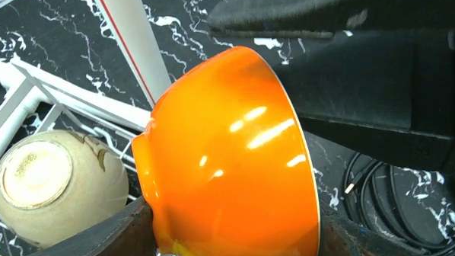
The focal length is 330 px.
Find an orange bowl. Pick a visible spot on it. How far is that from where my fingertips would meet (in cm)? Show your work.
Where the fingertips would meet: pixel (233, 202), depth ≈ 14.9 cm
Orange bowl: pixel (223, 160), depth ≈ 11.1 cm
Ahead = object depth − fingertip depth = 11.1 − 14.9 = -3.8 cm
Right of the fingertips ≈ -0.3 cm
Down from the fingertips ≈ -1.9 cm
Straight-line distance = √(ahead² + right² + down²) = √((-3.8)² + (-0.3)² + (-1.9)²) = 4.3 cm
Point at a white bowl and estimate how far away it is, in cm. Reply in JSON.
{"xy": [59, 184], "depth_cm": 26.5}
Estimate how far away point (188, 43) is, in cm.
43.9
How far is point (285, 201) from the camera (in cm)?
11.1
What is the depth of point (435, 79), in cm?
12.2
